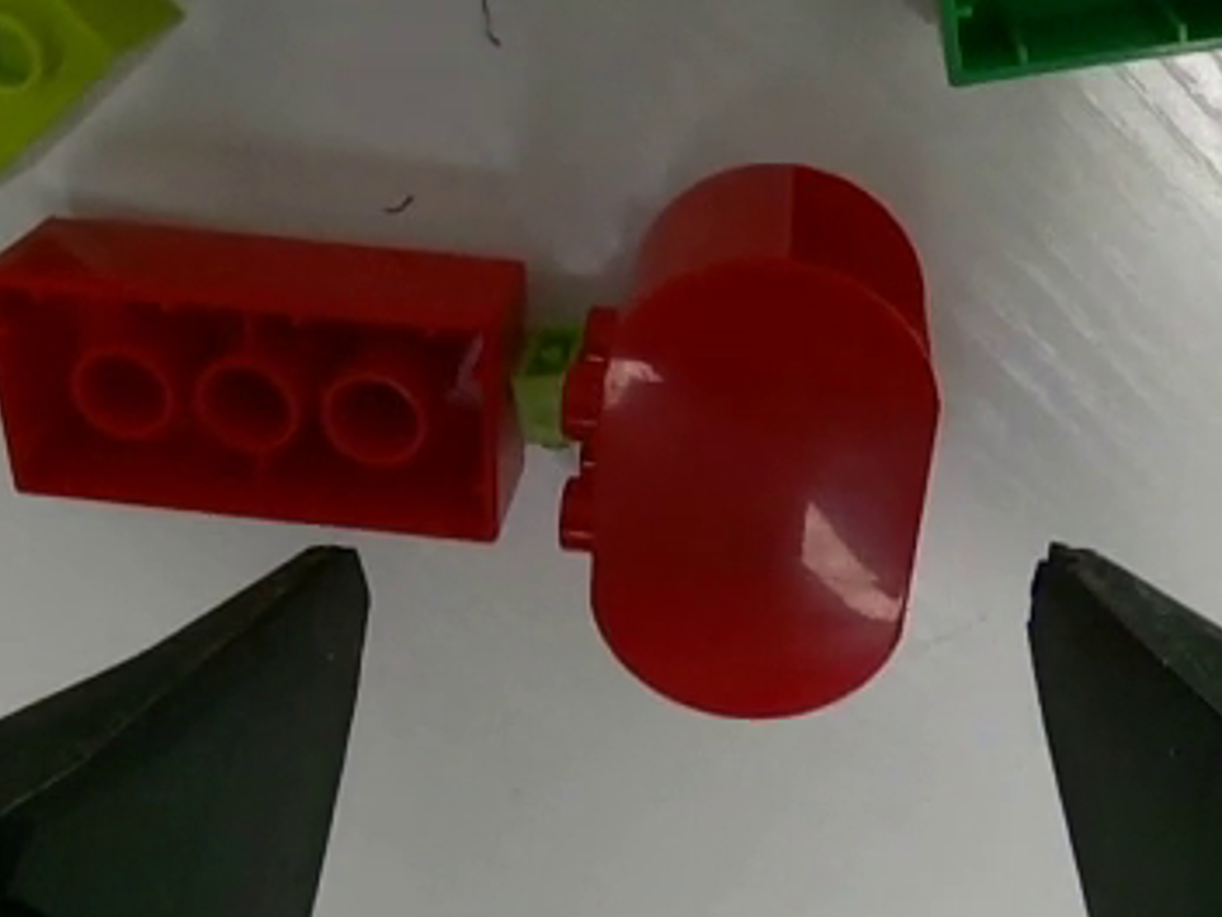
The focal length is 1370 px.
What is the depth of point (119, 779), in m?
0.087
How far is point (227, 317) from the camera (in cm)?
17.0
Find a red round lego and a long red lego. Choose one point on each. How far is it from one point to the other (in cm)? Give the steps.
Red round lego: at (758, 446), depth ≈ 15.5 cm
Long red lego: at (251, 376), depth ≈ 17.4 cm
Offset across the image ≈ 6.4 cm
Depth offset = 17.4 − 15.5 = 1.9 cm
Straight-line distance = √(offset across the image² + depth offset²) = √(6.4² + 1.9²) = 6.7 cm
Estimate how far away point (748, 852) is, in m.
0.228
